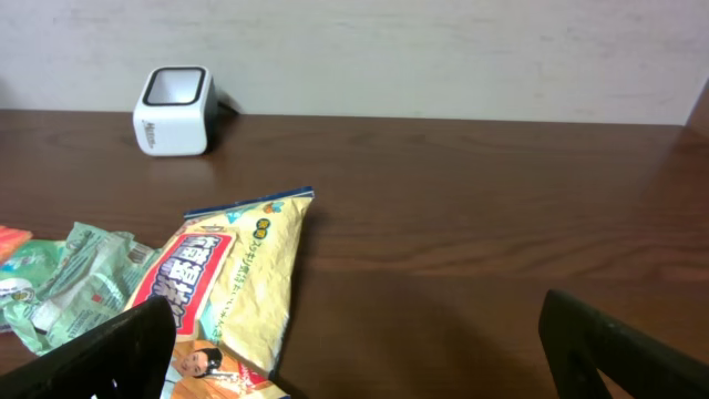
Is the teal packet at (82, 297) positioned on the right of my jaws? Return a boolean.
false
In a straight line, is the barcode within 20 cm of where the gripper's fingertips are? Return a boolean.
false
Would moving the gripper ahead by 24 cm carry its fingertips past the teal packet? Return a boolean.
true
